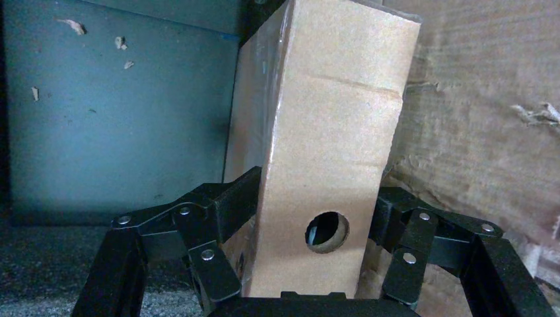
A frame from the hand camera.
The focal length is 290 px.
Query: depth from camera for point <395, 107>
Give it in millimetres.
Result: 117 mm from the camera.
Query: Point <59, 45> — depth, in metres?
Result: Point <59, 45> sits about 0.216 m away.
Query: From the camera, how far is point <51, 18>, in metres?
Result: Around 0.210 m.
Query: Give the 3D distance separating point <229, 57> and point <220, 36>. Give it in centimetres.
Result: Around 1.8 cm, point to point.
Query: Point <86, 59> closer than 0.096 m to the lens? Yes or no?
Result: no
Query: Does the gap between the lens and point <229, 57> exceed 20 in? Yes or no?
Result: no
